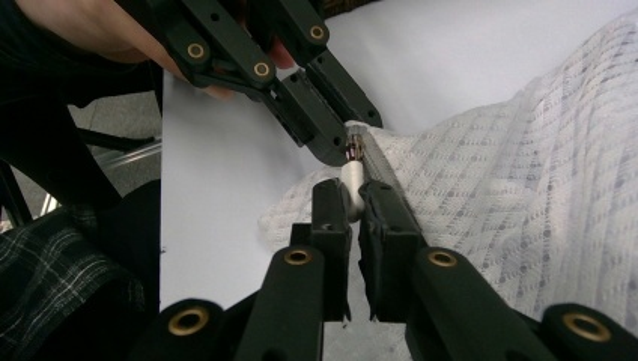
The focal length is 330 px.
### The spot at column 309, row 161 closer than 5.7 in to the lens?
No.

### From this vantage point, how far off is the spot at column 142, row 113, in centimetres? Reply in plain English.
The distance from the camera to the spot at column 142, row 113 is 134.3 cm.

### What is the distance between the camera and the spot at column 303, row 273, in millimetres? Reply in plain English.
The distance between the lens and the spot at column 303, row 273 is 64 mm.

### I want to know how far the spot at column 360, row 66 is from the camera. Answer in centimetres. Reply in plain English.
The spot at column 360, row 66 has a depth from the camera of 21.9 cm.

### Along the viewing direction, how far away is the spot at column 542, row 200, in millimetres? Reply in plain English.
Looking through the camera, the spot at column 542, row 200 is about 138 mm away.

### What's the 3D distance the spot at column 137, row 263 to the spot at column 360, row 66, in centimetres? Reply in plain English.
distance from the spot at column 137, row 263 to the spot at column 360, row 66 is roughly 21.9 cm

